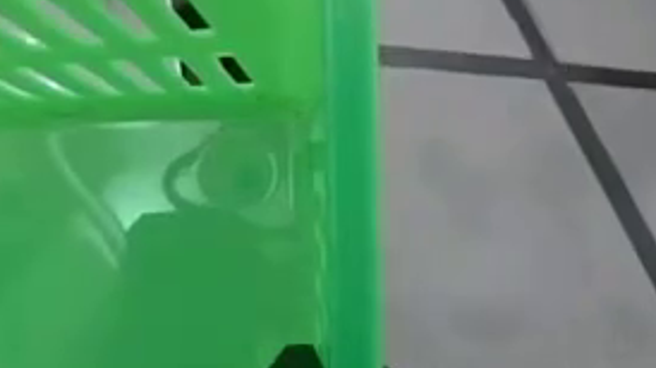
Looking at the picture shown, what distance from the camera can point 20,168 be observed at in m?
0.181

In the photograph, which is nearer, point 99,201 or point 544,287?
point 99,201

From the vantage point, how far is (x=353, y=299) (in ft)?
0.242

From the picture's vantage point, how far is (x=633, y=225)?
5.528ft

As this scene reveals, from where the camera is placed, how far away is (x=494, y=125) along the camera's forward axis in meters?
1.751

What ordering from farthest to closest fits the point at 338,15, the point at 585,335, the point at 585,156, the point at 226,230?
the point at 585,156 > the point at 585,335 > the point at 226,230 > the point at 338,15

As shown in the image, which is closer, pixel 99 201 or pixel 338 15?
pixel 338 15

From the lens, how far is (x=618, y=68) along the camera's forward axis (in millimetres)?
2046

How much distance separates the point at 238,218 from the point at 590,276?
1485 mm

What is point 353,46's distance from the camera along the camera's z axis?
0.247ft

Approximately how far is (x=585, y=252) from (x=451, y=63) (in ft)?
1.733

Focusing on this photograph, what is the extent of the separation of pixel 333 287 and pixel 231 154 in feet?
0.343

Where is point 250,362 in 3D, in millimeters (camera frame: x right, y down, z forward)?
(-18, 40, 172)

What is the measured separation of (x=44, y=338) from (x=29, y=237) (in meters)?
0.024

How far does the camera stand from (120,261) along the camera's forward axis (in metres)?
0.177

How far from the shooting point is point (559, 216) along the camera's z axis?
163.3 cm

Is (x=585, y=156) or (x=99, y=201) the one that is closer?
(x=99, y=201)

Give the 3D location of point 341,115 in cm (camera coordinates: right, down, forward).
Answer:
(0.1, -0.6, 7.5)

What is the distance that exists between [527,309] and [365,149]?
4.703 feet

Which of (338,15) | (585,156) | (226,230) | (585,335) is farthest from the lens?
(585,156)

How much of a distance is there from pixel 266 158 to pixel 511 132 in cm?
163.3

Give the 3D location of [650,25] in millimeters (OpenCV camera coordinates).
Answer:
(861, -423, 2233)

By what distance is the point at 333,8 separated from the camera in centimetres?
7.5
